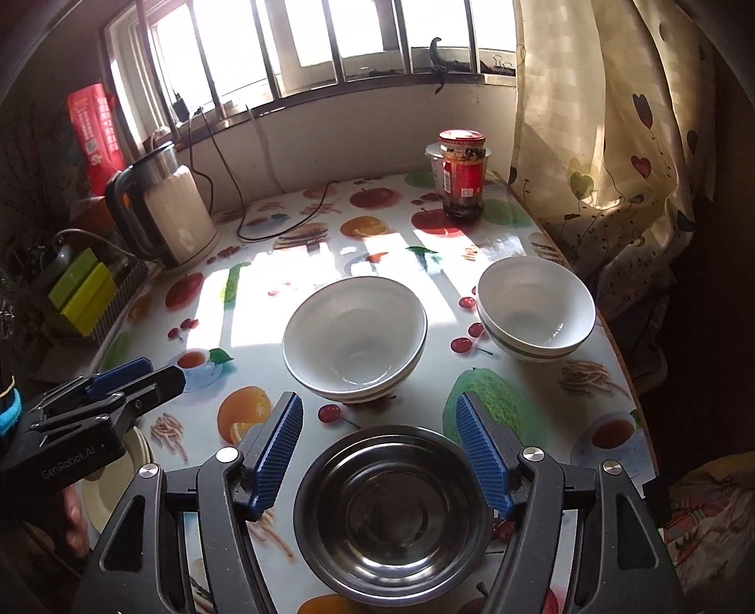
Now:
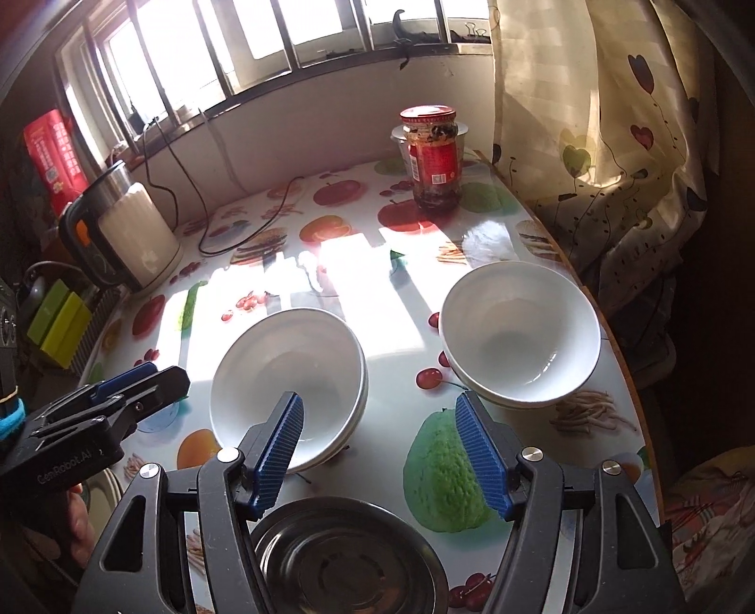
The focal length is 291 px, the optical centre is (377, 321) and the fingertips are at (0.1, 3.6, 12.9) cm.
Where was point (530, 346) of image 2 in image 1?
[542, 322]
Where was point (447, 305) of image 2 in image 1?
[480, 284]
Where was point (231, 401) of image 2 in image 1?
[296, 353]
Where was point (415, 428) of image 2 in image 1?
[451, 382]
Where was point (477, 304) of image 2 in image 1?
[502, 286]
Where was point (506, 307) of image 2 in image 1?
[524, 291]
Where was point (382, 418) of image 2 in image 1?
[423, 374]
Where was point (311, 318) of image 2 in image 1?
[374, 284]
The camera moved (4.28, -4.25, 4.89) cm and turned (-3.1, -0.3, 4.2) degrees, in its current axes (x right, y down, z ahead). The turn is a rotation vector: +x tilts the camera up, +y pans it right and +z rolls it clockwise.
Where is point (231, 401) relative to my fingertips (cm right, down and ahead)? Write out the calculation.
Same point in image 1: (296, 353)
Lens distortion: too large to triangulate
Estimated depth ≈ 17.9 cm
Right of the camera ≈ -10.2 cm
Down from the camera ≈ 5.6 cm
Offset = (right, down, depth) − fingertips = (-10.2, 5.6, 17.9) − (0.1, 3.6, 12.9) = (-10.3, 2.0, 5.0) cm
Would the fingertips close on that exact spot? no
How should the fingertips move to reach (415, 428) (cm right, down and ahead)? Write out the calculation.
Same point in image 1: (451, 382)
Lens distortion: small
With the camera's turn undone = (451, 382) rotated by (3.1, 0.3, -4.2) degrees = (456, 360)
Parallax in y = 360 − 428 = -68 px
Pixels from centre = 360 − 321 = 39 px
Depth = (focal length × move down − pixels from centre × move ahead) / parallax = (291 × (-4.25) − 39 × 4.89) / (-68) = (-1236.75 − 190.71) / (-68) = -1427.46 / (-68) = 21.0 cm
Right of the camera ≈ 2.9 cm
Down from the camera ≈ 8.2 cm
Offset = (right, down, depth) − fingertips = (2.9, 8.2, 21.0) − (0.1, 3.6, 12.9) = (2.8, 4.6, 8.1) cm
Would the fingertips close on that exact spot? no
